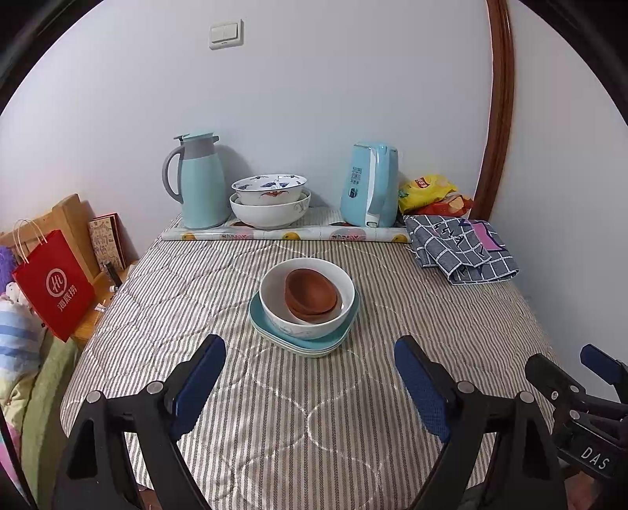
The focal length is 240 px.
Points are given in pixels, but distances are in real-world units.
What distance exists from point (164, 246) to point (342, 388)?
507mm

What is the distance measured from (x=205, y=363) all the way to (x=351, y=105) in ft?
2.145

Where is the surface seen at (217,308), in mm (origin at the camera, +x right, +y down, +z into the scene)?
(-153, 58, 373)

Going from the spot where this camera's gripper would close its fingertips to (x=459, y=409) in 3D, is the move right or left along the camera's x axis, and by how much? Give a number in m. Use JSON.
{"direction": "right", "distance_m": 0.051}

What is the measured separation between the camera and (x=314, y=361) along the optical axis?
305mm

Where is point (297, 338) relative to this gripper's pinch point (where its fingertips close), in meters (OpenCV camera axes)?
(-0.015, 0.045, 0.156)

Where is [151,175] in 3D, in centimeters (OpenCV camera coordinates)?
(-49.1, -30.3, 58.2)

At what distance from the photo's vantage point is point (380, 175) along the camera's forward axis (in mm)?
438

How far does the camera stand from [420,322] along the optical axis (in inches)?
14.10

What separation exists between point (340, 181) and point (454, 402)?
657mm

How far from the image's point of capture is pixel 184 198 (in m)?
0.511

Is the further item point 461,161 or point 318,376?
point 461,161

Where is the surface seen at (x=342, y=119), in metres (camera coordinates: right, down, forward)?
(0.085, -0.403, 0.537)

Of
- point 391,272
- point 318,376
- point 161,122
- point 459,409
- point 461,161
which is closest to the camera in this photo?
point 459,409

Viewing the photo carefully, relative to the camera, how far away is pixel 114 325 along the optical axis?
0.319 m

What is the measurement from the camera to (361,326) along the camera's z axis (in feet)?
1.159

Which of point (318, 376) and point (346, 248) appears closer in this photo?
point (318, 376)

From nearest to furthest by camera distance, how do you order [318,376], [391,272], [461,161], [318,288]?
[318,376]
[318,288]
[391,272]
[461,161]

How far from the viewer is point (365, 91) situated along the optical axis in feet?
1.597

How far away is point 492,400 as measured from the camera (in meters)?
0.060

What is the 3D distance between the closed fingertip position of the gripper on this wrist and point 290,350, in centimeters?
17.4

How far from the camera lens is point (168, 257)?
47.8 centimetres

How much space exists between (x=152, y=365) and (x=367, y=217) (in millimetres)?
515

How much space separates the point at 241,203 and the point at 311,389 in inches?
17.38

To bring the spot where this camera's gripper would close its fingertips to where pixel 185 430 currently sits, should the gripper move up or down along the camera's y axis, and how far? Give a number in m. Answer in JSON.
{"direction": "down", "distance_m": 0.021}

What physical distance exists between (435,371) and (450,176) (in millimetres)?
756
